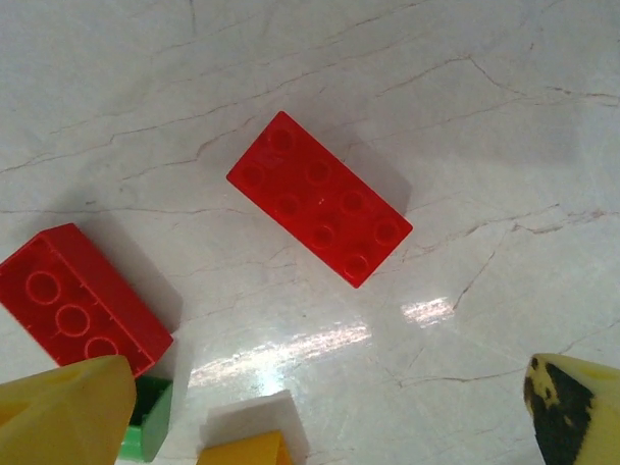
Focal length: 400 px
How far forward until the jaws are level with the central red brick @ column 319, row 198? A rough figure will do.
0.06 m.

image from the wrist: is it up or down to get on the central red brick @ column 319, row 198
Up.

